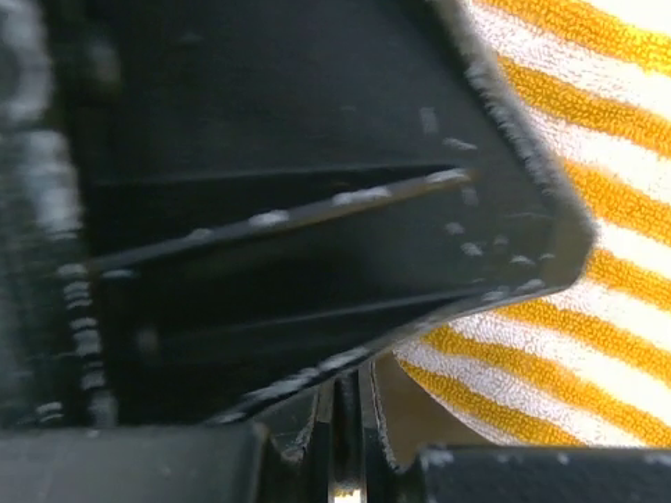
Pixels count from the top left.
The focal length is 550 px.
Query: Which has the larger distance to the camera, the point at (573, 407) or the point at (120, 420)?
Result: The point at (573, 407).
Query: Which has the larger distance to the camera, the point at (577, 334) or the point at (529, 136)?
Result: The point at (577, 334).
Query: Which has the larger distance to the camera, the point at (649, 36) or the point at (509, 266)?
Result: The point at (649, 36).
